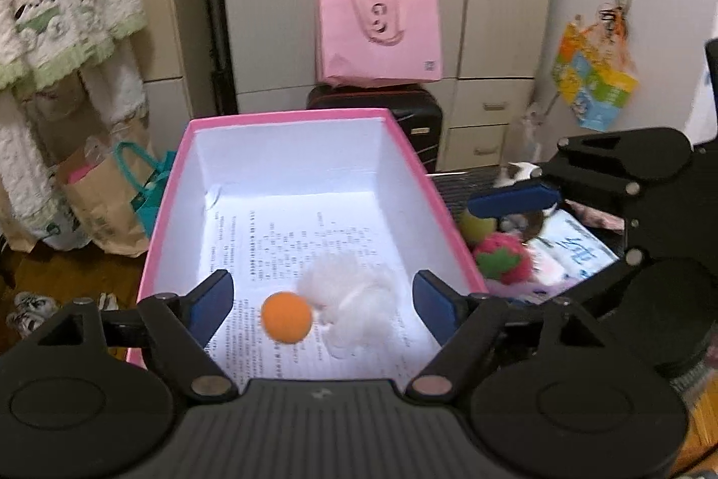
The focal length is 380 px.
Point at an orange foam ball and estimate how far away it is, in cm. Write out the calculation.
Location: (287, 314)
Edge pixels: (260, 317), (313, 317)
Size in pixels = 313 − 260 = 53 px
Real size ≈ 4.0 cm
Distance = focal length × real size / size in pixels = 380 × 4.0 / 53 = 28.7 cm
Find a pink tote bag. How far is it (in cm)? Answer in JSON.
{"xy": [380, 33], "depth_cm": 88.3}
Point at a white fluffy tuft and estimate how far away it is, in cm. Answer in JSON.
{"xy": [352, 295], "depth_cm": 27.0}
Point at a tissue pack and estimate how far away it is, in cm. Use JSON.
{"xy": [577, 248], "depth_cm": 33.5}
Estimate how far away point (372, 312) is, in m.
0.265
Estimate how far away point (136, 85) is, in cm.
103.8
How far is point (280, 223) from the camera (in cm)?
40.0
